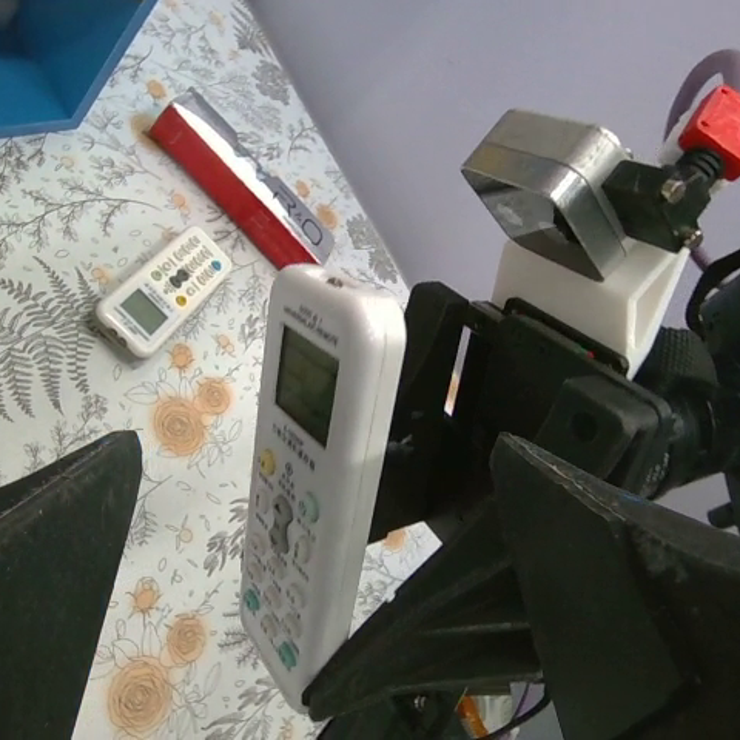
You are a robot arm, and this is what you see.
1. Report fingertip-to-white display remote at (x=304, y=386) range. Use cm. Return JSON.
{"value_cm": 1.7}
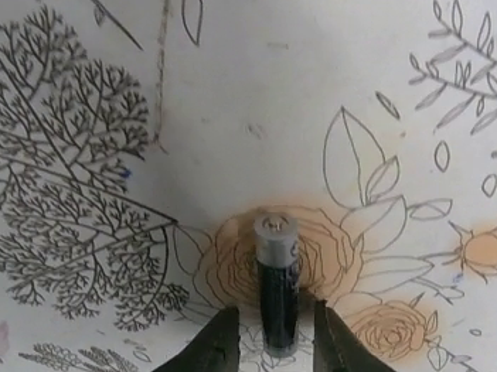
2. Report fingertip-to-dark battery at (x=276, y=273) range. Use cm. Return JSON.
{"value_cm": 2.0}
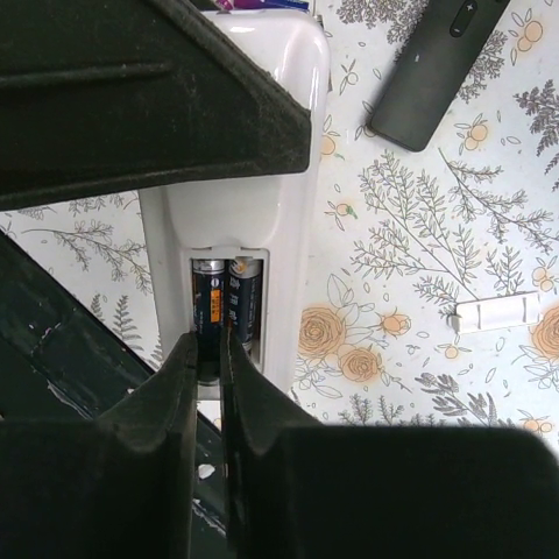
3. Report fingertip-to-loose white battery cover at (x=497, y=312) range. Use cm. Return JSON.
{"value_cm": 25.5}
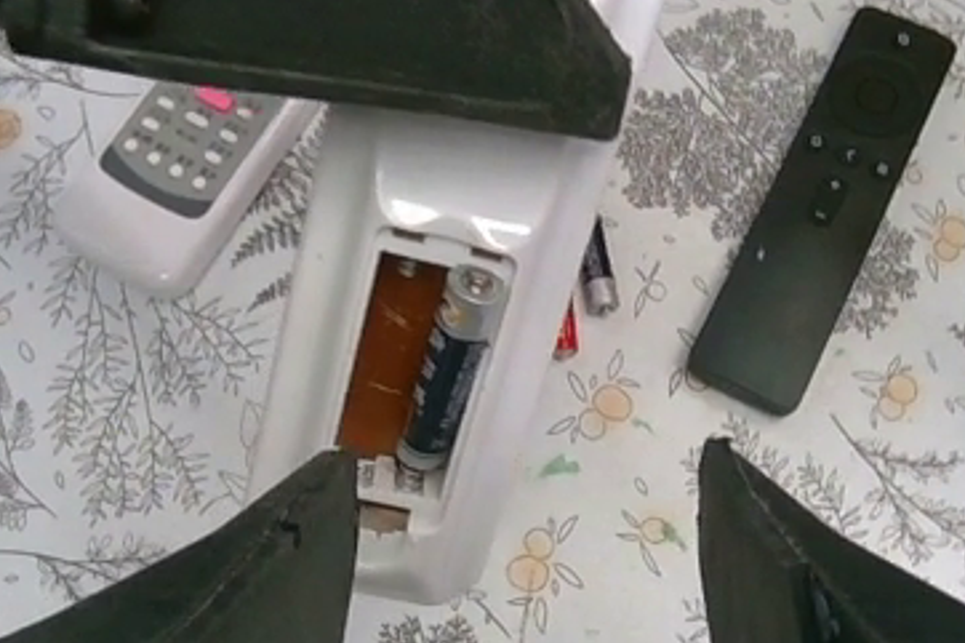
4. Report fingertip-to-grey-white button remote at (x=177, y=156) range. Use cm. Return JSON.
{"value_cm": 25.2}
